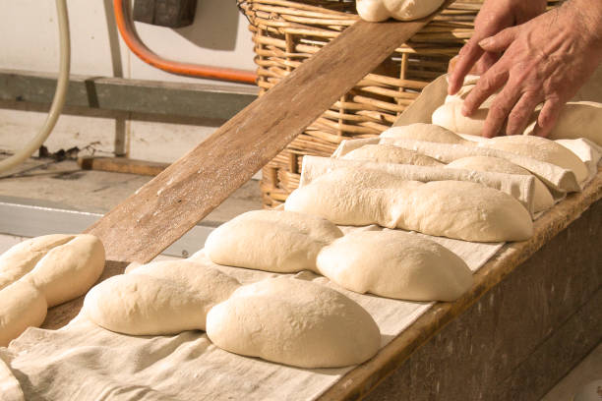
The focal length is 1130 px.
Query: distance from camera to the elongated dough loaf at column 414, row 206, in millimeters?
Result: About 1574mm from the camera.
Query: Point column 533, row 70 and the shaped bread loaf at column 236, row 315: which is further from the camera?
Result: Point column 533, row 70 is deeper.
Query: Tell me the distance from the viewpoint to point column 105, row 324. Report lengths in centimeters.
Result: It's about 137.1cm away.
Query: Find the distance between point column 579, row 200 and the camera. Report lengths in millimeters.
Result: About 1703mm from the camera.
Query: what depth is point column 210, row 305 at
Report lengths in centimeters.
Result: 137.6cm or so.
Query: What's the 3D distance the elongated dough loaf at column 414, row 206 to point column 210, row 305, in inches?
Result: Looks like 13.9in.
